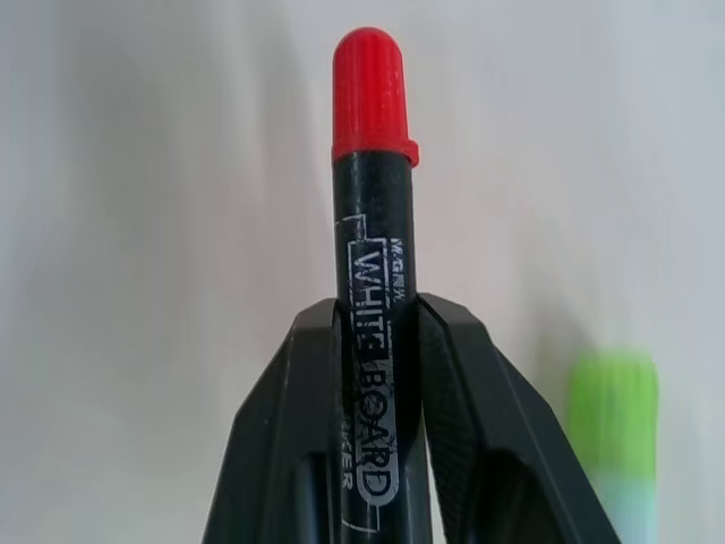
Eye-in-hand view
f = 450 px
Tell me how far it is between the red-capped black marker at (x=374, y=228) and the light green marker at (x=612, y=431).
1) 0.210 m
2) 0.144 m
2) 0.144 m

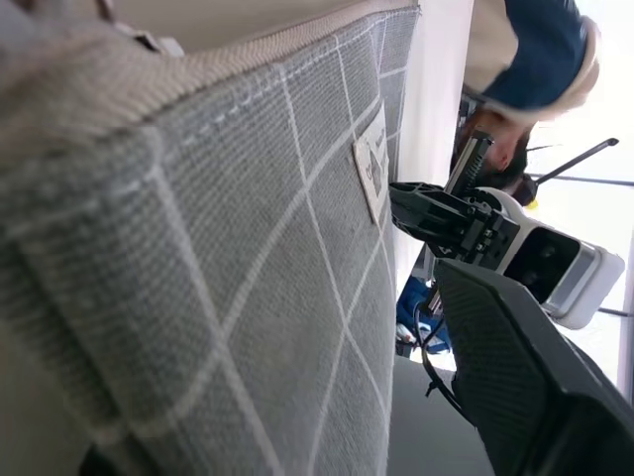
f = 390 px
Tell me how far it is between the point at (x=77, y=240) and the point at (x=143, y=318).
0.016 m.

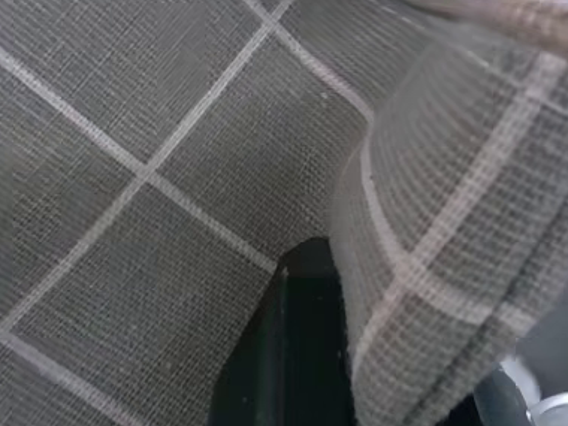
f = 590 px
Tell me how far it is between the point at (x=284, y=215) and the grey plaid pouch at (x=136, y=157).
0.025 m.

